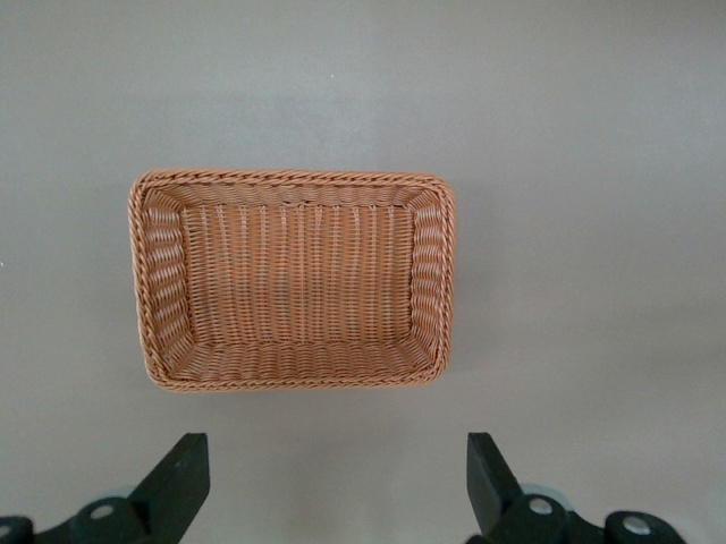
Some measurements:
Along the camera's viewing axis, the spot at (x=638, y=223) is 57.2 cm out.
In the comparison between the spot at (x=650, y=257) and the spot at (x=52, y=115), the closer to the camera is the spot at (x=52, y=115).
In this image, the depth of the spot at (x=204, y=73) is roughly 48.3 cm.
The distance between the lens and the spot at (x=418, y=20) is 49.6 cm.
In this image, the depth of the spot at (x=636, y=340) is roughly 60.5 cm.
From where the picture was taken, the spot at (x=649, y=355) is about 61.2 cm away.
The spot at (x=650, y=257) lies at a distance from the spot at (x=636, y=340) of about 11.6 cm.
